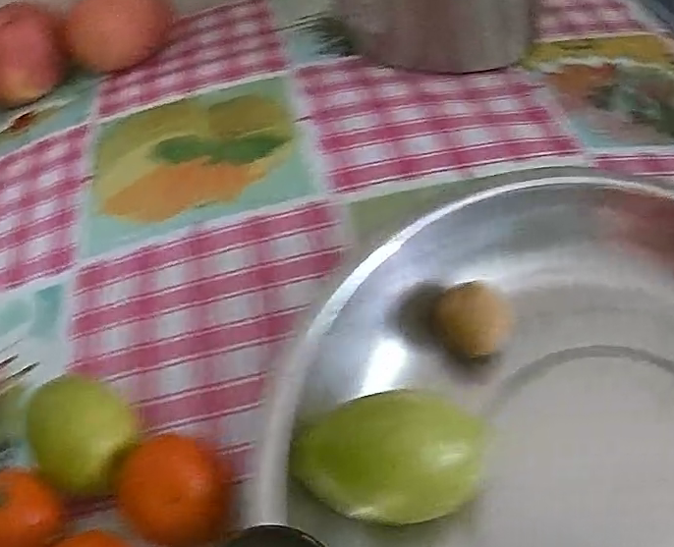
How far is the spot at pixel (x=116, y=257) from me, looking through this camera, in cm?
The depth is 27 centimetres.
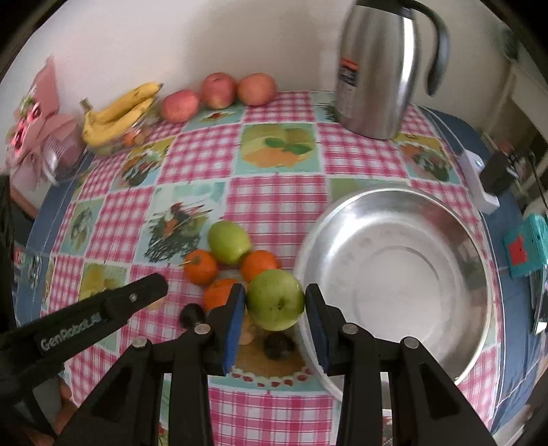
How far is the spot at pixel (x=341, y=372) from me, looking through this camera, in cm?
The depth is 7 centimetres.
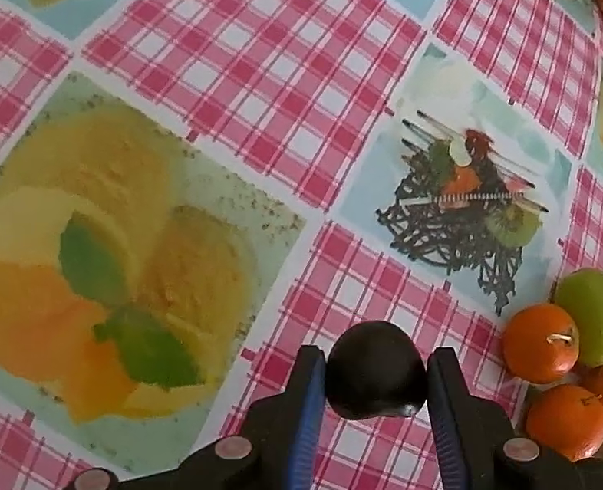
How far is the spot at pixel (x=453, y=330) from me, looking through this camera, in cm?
The depth is 20 centimetres.
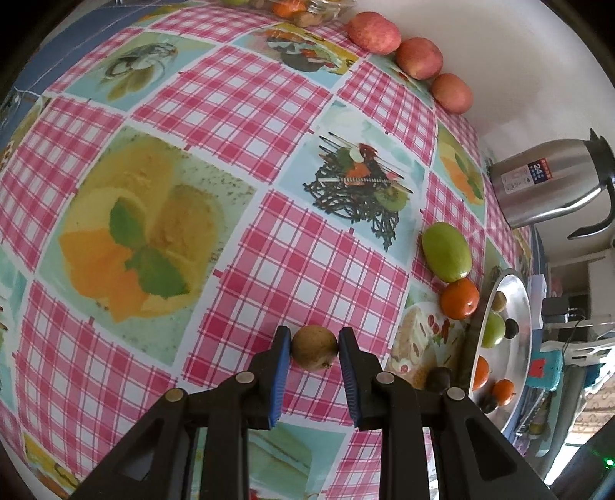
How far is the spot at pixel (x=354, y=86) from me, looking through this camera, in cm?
The depth is 19 centimetres.
